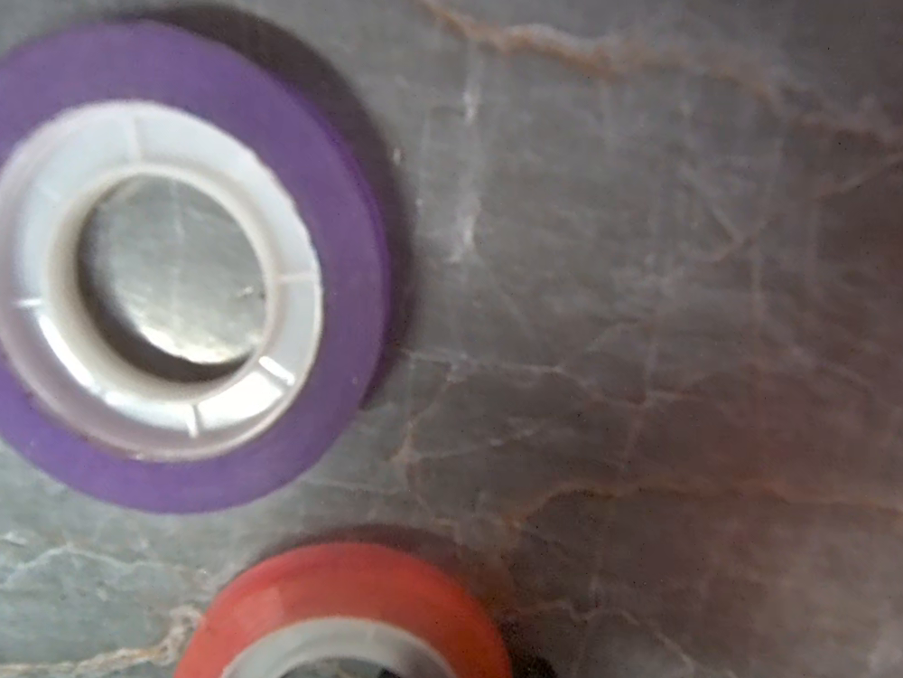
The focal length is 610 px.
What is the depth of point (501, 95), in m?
0.074
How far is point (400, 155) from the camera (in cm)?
7.5
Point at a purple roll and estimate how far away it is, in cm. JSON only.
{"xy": [102, 105], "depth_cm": 6.6}
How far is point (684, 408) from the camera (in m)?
0.086
